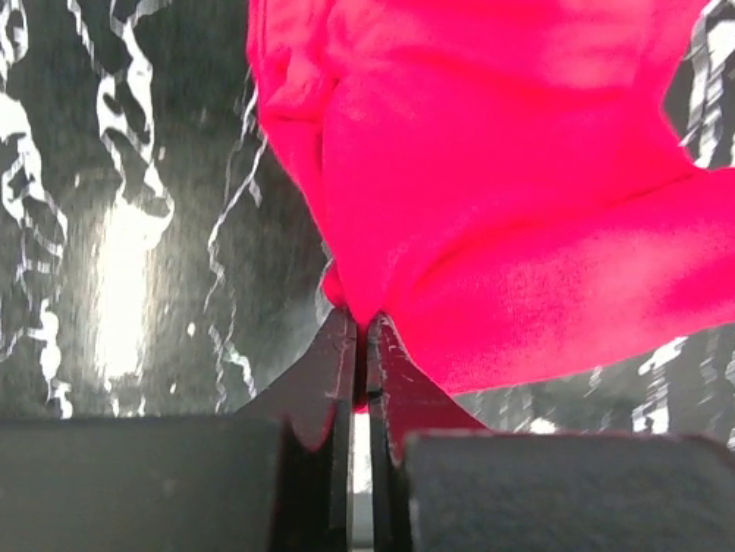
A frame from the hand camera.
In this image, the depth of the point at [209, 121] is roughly 26.7 centimetres.
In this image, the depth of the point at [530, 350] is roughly 18.2 centimetres.
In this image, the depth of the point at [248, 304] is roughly 27.8 centimetres.
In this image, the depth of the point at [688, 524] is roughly 3.1 centimetres.
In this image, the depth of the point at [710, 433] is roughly 32.9 centimetres.
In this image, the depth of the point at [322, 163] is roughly 23.4 centimetres.
